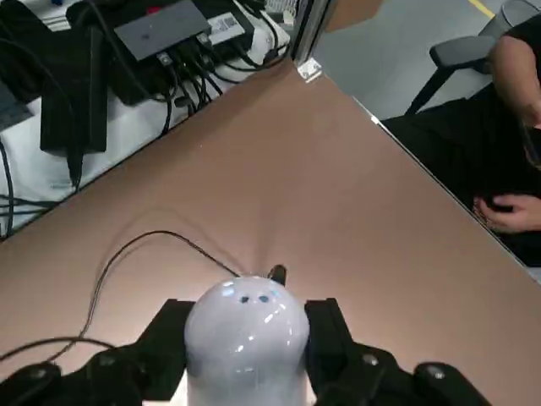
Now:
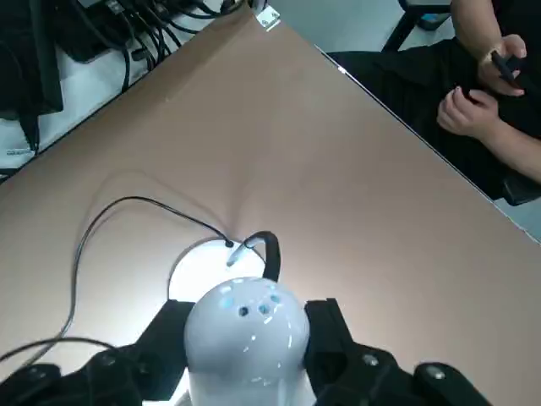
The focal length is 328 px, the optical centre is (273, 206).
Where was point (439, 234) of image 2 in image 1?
[470, 307]
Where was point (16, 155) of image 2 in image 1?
[59, 189]
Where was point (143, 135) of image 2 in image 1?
[174, 178]
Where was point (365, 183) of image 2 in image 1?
[392, 244]
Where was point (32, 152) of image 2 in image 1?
[73, 188]
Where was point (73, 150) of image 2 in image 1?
[109, 188]
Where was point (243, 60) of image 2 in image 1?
[279, 110]
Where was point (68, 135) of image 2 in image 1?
[107, 174]
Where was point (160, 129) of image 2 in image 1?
[191, 174]
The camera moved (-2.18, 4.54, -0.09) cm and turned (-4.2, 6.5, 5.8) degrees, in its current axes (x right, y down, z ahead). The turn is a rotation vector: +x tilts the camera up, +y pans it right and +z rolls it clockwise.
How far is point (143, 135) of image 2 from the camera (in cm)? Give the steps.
In image 1: (174, 178)
Lens distortion: small
Corrected for the turn = (174, 178) rotated by (4.2, -6.5, -5.8) degrees = (127, 165)
Disparity in y = 165 - 135 = 30 px
Pixels from centre = 165 - 206 = -41 px
Depth = (focal length * move down - pixels from centre * move ahead) / disparity = (328 * 4.54 - (-41) * (-0.09)) / 30 = (1489.12 - 3.69) / 30 = 1485.43 / 30 = 49.5 cm
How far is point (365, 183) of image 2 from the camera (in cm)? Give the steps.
In image 1: (392, 244)
Lens distortion: small
Corrected for the turn = (392, 244) rotated by (4.2, -6.5, -5.8) degrees = (353, 209)
Disparity in y = 209 - 183 = 26 px
Pixels from centre = 209 - 206 = 3 px
Depth = (focal length * move down - pixels from centre * move ahead) / disparity = (328 * 4.54 - 3 * (-0.09)) / 26 = (1489.12 - (-0.27)) / 26 = 1489.39 / 26 = 57.3 cm
